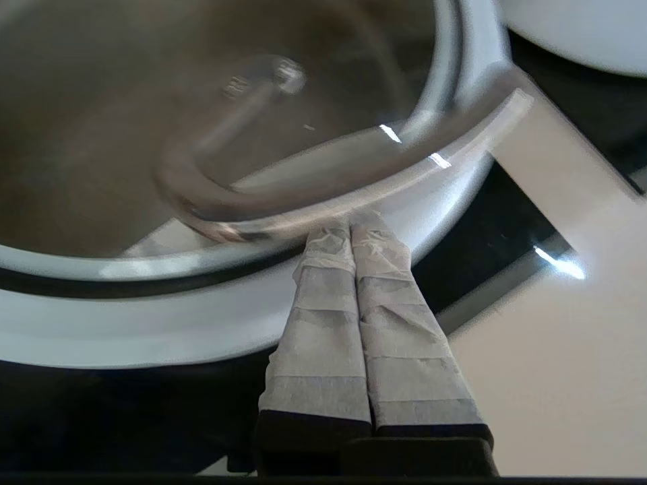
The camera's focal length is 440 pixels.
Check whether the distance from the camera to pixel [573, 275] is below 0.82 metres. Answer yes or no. yes
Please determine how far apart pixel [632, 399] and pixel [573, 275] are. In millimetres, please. 94
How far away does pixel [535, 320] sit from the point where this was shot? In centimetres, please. 32.3
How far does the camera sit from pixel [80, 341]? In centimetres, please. 13.9
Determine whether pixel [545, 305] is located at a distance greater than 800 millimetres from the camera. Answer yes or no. no
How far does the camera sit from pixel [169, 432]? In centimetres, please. 24.0
